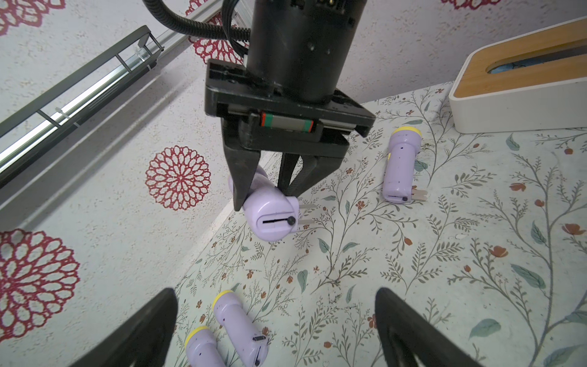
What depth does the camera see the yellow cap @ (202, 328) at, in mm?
The yellow cap @ (202, 328) appears at a camera distance of 344 mm.

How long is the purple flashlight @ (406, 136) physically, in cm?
Lengthwise, the purple flashlight @ (406, 136) comes in at around 12.6 cm.

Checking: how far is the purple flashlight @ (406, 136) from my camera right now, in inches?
From the viewpoint of this photo, the purple flashlight @ (406, 136) is 13.1 in away.

